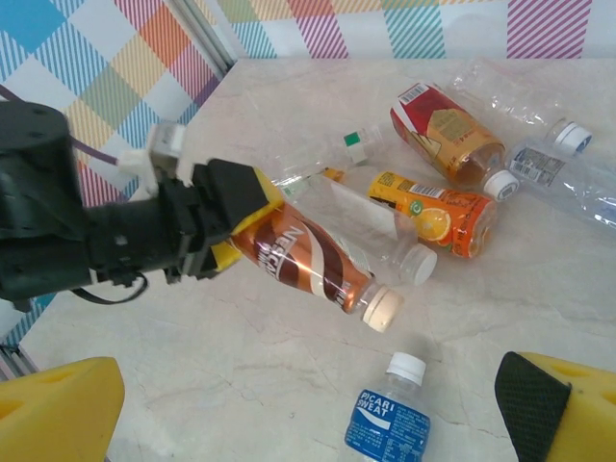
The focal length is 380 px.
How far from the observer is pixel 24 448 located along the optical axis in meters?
0.062

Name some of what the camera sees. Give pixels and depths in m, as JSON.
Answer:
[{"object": "brown-labelled plastic bottle", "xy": [310, 255], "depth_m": 0.285}, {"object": "red-labelled bottle", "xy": [448, 135], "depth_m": 0.417}, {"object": "blue bottle", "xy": [387, 423], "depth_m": 0.295}, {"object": "orange-labelled bottle", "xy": [433, 212], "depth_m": 0.379}]

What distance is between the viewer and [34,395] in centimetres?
7.0

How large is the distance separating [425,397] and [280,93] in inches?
22.20

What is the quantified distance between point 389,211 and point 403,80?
29.9cm

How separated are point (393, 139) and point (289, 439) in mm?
399

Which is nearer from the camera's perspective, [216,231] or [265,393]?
[216,231]

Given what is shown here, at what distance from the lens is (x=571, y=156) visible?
0.362 m

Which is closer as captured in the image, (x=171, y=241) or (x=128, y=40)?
(x=171, y=241)

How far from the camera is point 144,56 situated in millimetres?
745

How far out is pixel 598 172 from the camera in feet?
1.117

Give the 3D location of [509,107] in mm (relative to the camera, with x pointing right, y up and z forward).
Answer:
(231, 140, 420)

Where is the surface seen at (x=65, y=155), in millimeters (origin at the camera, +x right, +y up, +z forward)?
(-136, 44, 214)

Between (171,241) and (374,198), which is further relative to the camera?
(374,198)

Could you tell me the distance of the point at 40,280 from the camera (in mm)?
238

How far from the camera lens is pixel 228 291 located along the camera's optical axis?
1.676 feet

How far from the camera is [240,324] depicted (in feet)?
1.560

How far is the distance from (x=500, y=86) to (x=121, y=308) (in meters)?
0.597
